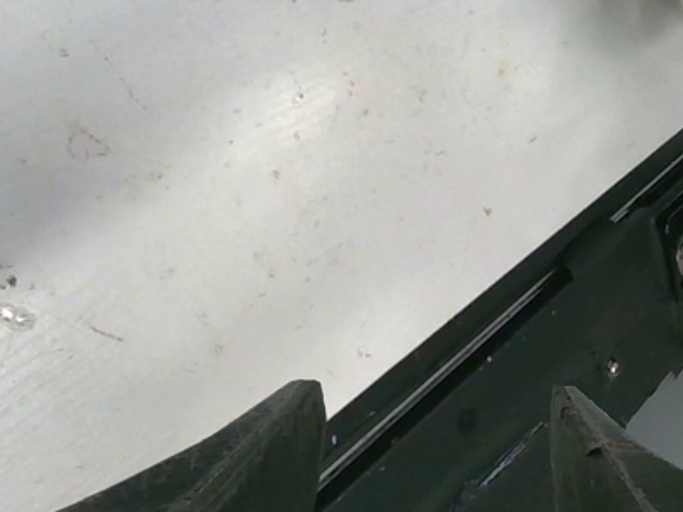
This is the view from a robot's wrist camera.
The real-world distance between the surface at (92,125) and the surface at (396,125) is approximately 129 mm.
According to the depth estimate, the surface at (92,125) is 257 mm from the camera.
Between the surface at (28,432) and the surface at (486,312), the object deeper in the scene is the surface at (486,312).
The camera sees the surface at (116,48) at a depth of 259 mm.
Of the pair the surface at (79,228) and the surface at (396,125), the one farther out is the surface at (396,125).
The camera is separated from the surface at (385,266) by 337 mm.
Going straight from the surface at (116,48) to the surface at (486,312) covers 216 mm.
